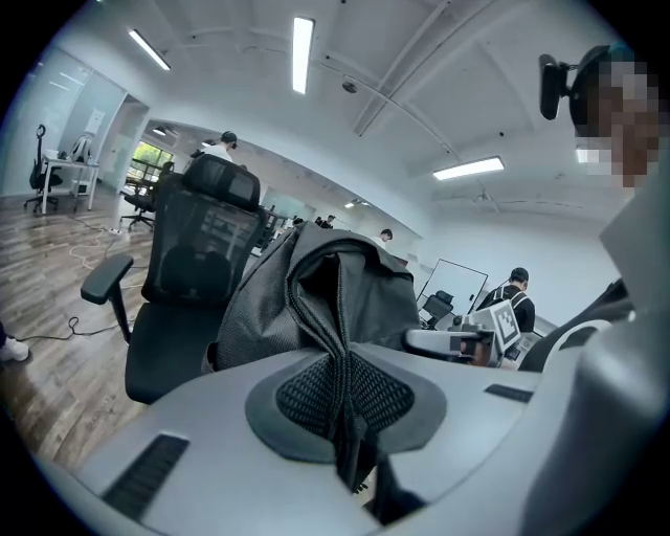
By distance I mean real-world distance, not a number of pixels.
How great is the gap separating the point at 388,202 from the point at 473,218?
195.5 cm

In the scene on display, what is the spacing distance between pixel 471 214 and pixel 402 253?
2.135 metres

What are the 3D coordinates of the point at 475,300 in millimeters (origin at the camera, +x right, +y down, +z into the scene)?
(2375, 575, 2153)

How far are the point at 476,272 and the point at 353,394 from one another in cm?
338.6

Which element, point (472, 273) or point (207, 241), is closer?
point (207, 241)

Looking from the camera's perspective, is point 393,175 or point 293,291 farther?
point 393,175

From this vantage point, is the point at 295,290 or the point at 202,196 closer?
the point at 295,290

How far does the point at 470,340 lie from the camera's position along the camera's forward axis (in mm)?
177

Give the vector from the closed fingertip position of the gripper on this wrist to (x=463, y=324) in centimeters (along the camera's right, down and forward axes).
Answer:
(20.9, 4.4, 11.0)

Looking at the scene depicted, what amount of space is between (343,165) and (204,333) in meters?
3.575

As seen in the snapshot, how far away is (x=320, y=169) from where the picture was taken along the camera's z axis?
2.974 meters

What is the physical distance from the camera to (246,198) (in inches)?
25.48

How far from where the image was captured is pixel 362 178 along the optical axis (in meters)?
3.177

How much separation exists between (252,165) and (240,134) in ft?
6.445

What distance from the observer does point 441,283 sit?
294.4 cm

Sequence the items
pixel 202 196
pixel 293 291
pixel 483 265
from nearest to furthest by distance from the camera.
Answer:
1. pixel 293 291
2. pixel 202 196
3. pixel 483 265

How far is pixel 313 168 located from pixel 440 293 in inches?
137.30

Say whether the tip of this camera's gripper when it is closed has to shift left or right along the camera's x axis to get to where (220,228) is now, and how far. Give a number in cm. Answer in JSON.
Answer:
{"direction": "left", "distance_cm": 55.3}

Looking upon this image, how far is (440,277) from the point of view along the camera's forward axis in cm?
301.6

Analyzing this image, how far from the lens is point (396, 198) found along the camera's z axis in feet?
11.268

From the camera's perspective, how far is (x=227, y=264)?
27.09 inches

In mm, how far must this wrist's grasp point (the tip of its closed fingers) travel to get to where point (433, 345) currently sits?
161

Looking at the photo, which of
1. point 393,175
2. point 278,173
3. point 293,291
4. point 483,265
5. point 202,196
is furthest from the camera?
point 278,173

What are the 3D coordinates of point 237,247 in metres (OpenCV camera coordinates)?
(-0.492, -0.098, 0.705)

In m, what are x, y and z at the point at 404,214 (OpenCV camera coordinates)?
(1.662, -1.304, 3.577)

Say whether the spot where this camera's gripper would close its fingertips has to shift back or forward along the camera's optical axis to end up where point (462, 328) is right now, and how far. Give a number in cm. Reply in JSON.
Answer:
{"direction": "forward", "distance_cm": 10.5}

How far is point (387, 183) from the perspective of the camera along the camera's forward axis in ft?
10.833
